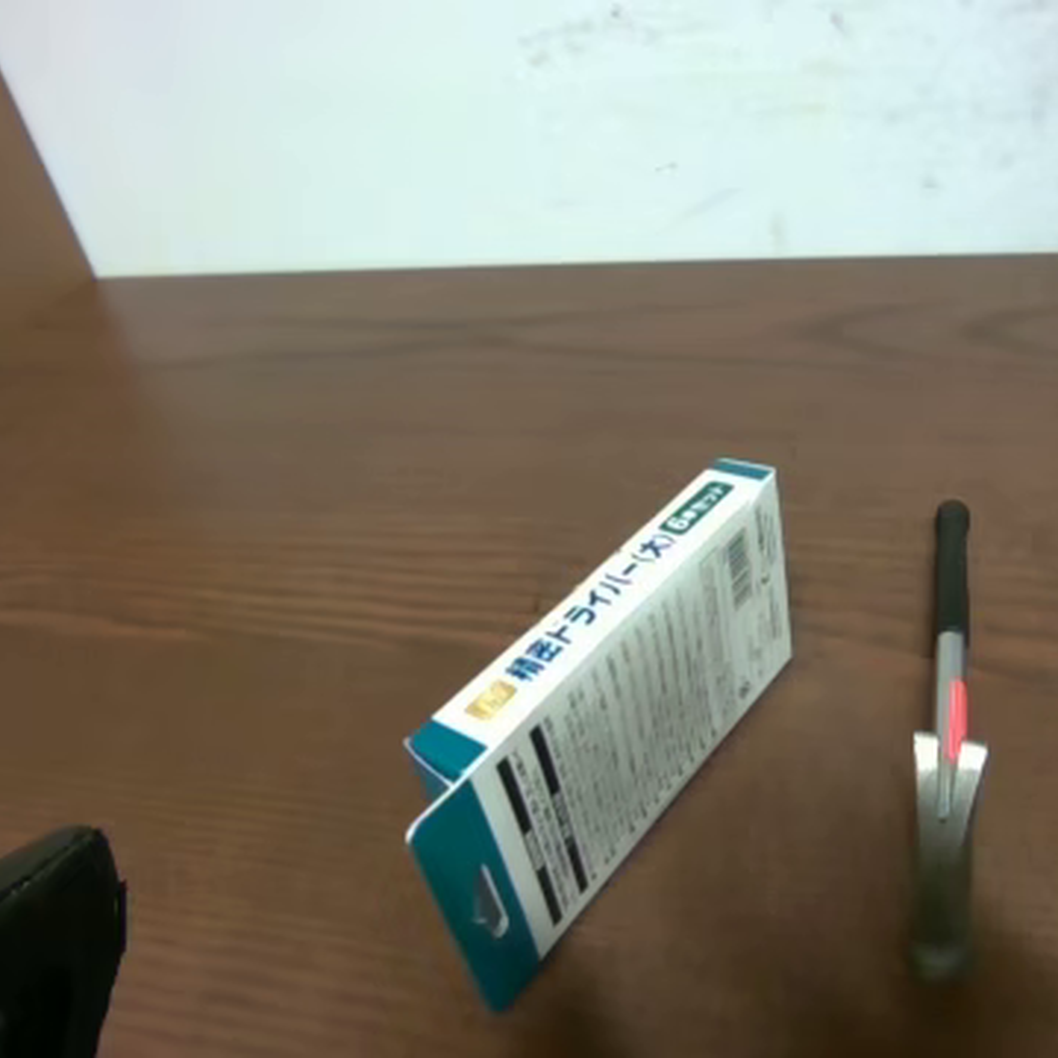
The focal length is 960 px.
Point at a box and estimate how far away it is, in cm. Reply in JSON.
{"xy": [559, 750], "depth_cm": 23.0}
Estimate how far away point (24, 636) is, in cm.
37.8
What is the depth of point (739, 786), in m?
0.290
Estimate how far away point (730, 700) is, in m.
0.298
